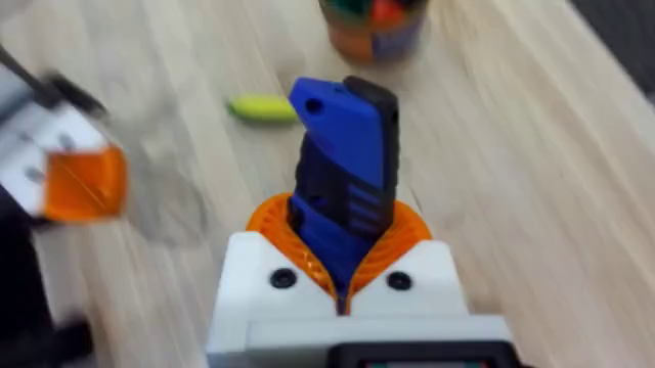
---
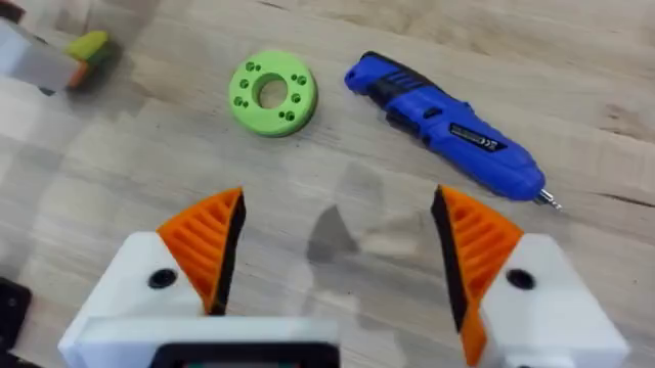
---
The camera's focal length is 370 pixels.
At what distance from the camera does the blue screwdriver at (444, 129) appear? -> 0.332 m
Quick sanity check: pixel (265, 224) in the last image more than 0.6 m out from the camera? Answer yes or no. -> no
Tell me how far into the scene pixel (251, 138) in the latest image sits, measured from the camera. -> 0.399 m
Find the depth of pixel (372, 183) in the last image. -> 0.376 m
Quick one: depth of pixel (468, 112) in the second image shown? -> 0.337 m
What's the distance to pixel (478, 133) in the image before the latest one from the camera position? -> 0.474 m
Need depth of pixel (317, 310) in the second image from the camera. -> 0.371 m
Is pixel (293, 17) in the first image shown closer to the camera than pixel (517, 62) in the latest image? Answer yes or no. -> no
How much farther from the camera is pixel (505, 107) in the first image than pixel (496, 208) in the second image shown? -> 0.124 m
